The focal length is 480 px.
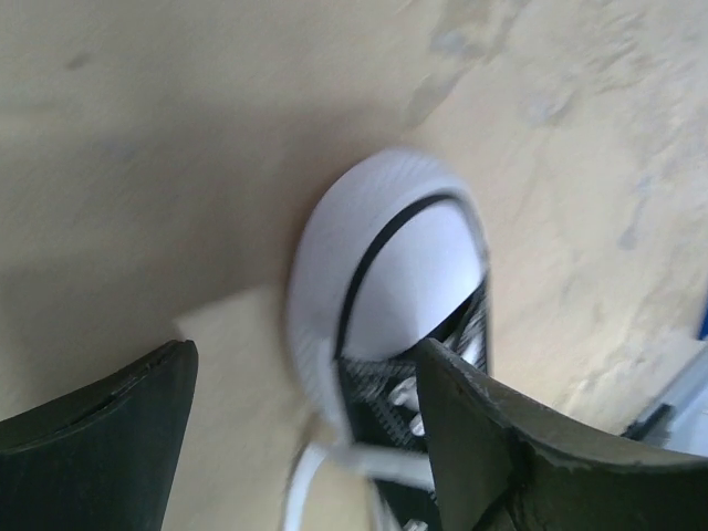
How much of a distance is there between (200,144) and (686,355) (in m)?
0.647

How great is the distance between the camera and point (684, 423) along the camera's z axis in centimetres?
66.1

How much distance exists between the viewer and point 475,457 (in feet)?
0.300

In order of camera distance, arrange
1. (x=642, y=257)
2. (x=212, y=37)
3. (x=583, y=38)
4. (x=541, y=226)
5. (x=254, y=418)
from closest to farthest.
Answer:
(x=212, y=37)
(x=254, y=418)
(x=583, y=38)
(x=541, y=226)
(x=642, y=257)

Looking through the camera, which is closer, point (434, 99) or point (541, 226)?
point (434, 99)

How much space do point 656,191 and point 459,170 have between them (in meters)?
0.233

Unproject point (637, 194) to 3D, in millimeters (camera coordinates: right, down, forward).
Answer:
(197, -50, 340)

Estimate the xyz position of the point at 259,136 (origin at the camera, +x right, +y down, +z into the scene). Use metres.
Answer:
(-0.029, -0.039, 0.144)

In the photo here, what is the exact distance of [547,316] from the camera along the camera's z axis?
12.20 inches

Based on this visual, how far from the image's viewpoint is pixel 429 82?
0.182 metres

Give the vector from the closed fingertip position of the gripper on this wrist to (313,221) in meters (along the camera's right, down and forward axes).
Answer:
(0.002, -0.041, 0.011)

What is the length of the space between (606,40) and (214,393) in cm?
25.7

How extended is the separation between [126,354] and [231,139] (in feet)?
0.233

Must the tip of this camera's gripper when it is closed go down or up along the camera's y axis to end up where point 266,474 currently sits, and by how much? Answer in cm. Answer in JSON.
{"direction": "down", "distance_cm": 5.9}

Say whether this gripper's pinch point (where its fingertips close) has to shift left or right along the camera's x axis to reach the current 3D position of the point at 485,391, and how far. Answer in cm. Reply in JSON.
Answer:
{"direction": "right", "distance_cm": 4.3}

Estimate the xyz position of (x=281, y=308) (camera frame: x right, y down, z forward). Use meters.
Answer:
(-0.026, 0.015, 0.170)

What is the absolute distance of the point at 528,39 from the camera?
0.211 meters

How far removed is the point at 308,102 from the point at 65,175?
74 millimetres

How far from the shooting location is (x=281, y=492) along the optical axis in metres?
0.201

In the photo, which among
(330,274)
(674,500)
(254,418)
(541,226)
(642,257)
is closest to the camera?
(674,500)

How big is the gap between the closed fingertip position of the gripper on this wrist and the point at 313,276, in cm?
2.4

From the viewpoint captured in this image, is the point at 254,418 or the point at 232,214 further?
the point at 254,418

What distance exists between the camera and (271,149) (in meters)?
0.148

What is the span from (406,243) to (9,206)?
10.6cm

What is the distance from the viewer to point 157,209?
13.0cm

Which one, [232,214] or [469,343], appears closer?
[232,214]

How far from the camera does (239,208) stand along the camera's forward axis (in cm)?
14.7
